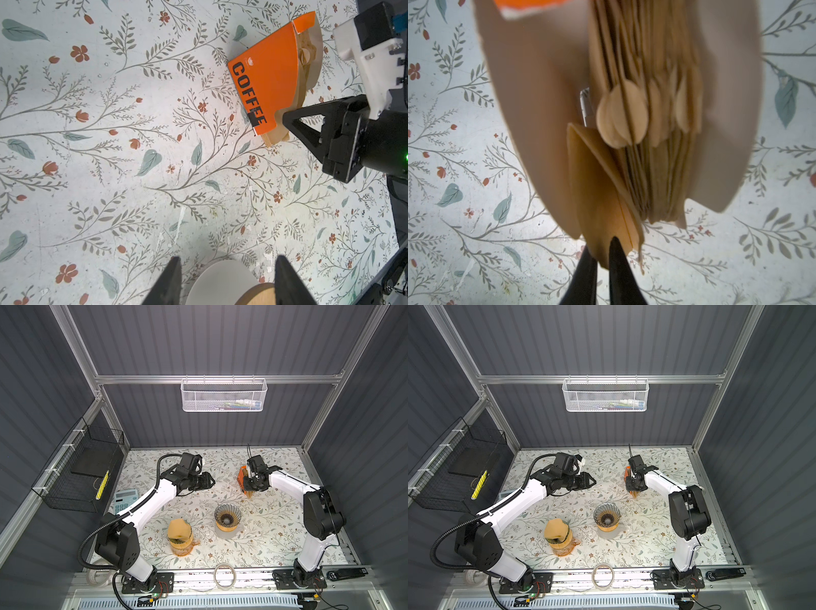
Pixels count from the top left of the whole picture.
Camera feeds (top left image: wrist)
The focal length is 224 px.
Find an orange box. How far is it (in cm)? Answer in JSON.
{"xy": [267, 81], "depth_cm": 28.5}
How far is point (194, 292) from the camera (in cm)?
27.3
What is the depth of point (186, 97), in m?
0.288
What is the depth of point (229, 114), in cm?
32.2
